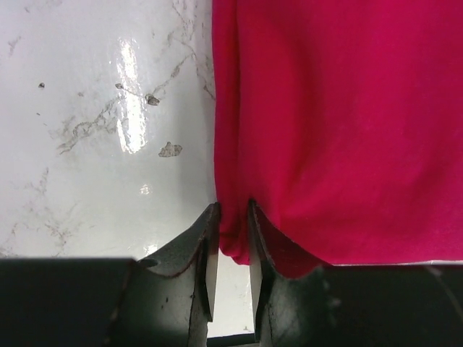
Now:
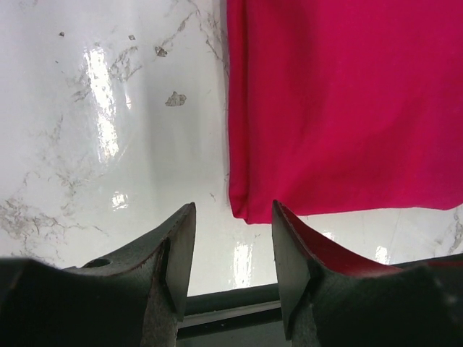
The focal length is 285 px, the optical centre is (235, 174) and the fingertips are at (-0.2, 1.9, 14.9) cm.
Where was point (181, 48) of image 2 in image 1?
[176, 96]
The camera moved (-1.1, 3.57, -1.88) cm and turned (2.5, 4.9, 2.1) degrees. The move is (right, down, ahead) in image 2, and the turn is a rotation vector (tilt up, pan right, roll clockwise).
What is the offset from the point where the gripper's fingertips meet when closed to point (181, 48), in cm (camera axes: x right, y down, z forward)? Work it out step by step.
Match in image 1: (176, 96)
Lens distortion: small
With the camera's turn undone = (176, 96) rotated by (-2.5, -4.9, -2.1) degrees = (148, 110)
Disparity in y = 110 − 48 = 62 px
Pixels from centre = 110 − 174 = -64 px
Depth = (focal length × move down − pixels from centre × move ahead) / disparity = (285 × 3.57 − (-64) × (-1.88)) / 62 = (1017.45 − 120.32) / 62 = 897.13 / 62 = 14.5 cm
Right of the camera = (x − centre x) × depth / focal length = (181 − 235) × 14.5 / 285 = -2.7 cm
Down from the camera = (y − centre y) × depth / focal length = (48 − 174) × 14.5 / 285 = -6.4 cm
Offset = (right, down, depth) − fingertips = (-2.7, -6.4, 14.5) − (-0.2, 1.9, 14.9) = (-2.5, -8.3, -0.4) cm
If I closed now, would that point be between the fingertips? no
